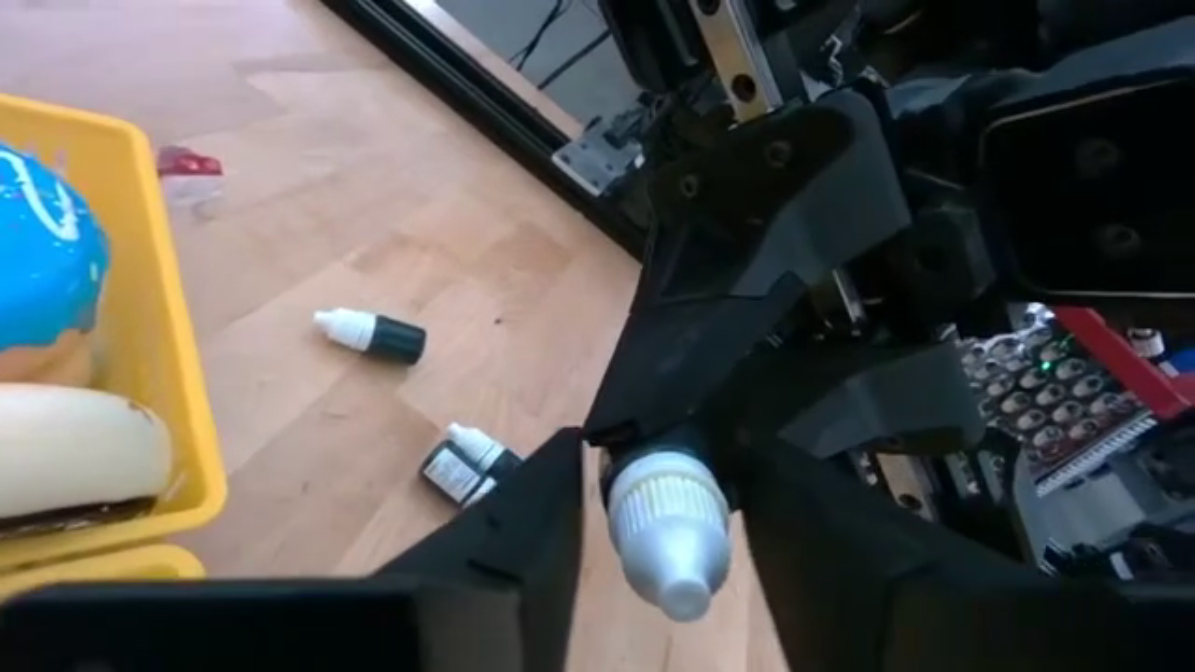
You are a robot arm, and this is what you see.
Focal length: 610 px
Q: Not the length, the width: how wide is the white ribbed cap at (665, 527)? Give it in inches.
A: 0.7 inches
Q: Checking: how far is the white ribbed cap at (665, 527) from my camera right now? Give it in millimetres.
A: 85 millimetres
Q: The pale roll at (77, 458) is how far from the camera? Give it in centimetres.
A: 12.0 centimetres
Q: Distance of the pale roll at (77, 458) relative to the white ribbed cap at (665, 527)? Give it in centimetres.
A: 12.0 centimetres
